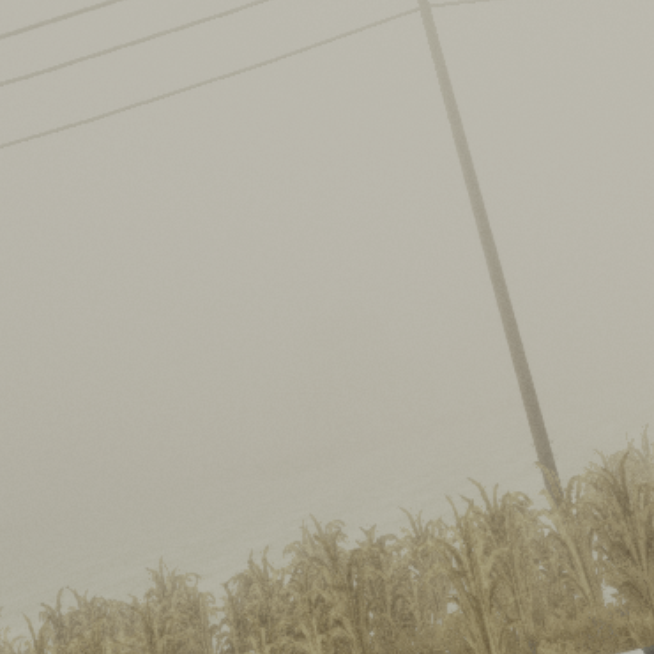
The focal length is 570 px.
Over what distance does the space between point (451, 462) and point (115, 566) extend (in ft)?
63.2

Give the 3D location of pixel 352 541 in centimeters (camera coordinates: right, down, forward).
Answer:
(85, 699, 1742)

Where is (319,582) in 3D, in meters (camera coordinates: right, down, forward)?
(-0.10, 3.64, 7.63)

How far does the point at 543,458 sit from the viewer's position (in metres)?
9.84

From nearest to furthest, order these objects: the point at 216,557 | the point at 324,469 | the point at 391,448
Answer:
the point at 216,557
the point at 324,469
the point at 391,448

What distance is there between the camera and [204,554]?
936 inches

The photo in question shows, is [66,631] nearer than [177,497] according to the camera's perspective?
Yes

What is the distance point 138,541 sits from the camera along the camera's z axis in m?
34.5

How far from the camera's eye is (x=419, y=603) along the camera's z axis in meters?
7.42

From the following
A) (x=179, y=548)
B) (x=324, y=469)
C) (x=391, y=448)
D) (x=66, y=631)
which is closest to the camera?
(x=66, y=631)

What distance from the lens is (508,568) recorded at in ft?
21.5

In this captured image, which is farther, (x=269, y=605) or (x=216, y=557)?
(x=216, y=557)

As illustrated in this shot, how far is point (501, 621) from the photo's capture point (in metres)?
5.63

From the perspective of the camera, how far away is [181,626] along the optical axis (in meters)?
8.43

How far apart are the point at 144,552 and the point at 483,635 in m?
27.9

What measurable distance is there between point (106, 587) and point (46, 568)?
49.2ft

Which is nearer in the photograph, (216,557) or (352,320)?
(216,557)

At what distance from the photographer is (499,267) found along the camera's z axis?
1079cm
